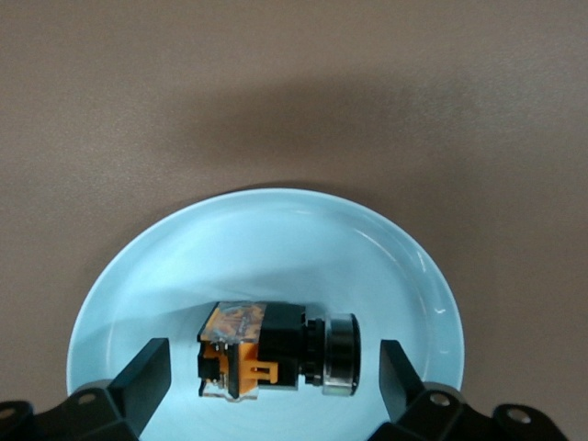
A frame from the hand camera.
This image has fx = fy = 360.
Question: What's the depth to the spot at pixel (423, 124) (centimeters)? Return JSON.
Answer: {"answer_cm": 16.6}

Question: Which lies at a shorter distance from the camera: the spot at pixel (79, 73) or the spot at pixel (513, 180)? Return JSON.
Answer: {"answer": "spot at pixel (79, 73)"}

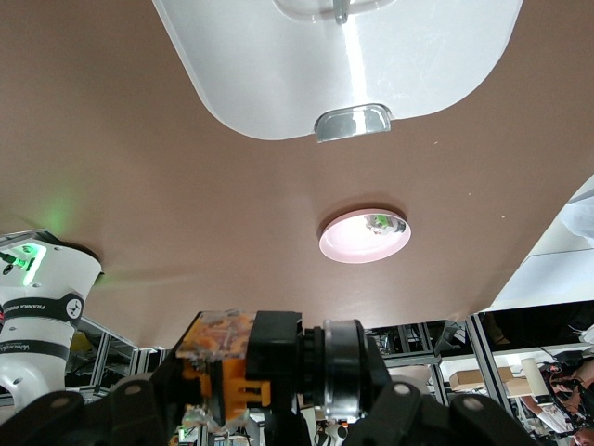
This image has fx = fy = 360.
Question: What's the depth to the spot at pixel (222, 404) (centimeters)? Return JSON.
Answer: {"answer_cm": 11.7}

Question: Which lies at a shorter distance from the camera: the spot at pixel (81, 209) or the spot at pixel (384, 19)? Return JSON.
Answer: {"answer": "spot at pixel (384, 19)"}

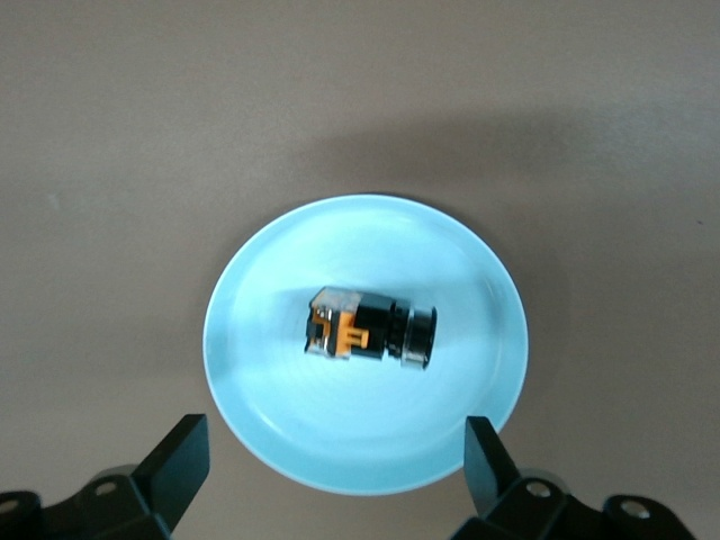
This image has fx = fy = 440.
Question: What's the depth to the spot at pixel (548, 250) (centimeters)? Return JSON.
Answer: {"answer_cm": 25.0}

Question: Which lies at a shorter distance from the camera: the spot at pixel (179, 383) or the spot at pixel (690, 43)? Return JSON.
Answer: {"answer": "spot at pixel (690, 43)"}

